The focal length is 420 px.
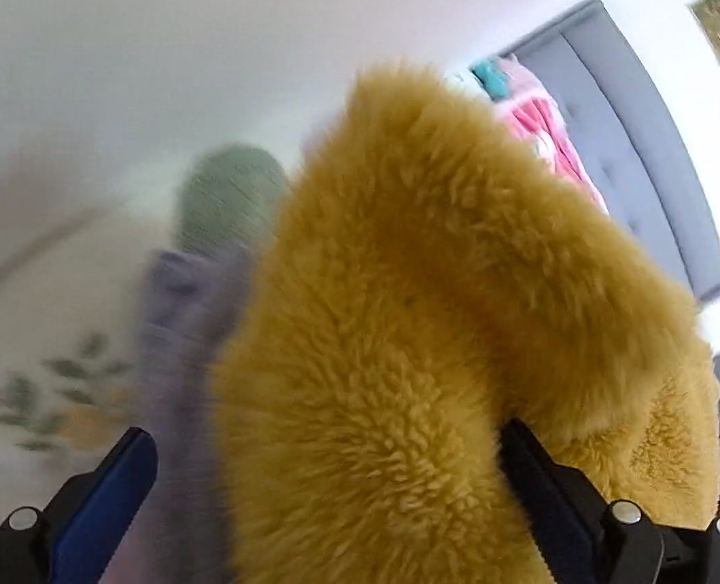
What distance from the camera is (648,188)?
1400mm

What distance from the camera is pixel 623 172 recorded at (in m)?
1.40

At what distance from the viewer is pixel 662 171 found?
1.35m

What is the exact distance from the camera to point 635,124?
1.31m

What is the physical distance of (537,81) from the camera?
1.20 meters

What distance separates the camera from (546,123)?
1.16 meters

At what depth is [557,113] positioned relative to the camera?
4.053 ft

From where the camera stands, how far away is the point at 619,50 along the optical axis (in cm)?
120.5

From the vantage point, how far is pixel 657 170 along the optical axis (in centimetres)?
135.9
